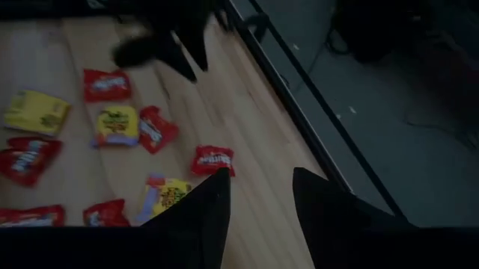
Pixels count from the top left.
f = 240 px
Query: Which image half, left or right, should the arm drop a lid in so it is on the other side from the yellow candy packet at (x=37, y=110)?
Result: Right.
Query: A person stands in front of the camera, facing it. Which of their hands, left or right, is farther from the yellow candy packet at (x=37, y=110)?
Result: Left.
Query: Assuming x increases rightward, does the red candy packet at (x=25, y=159) have a larger x-coordinate than the image's centre pixel?
Result: No.
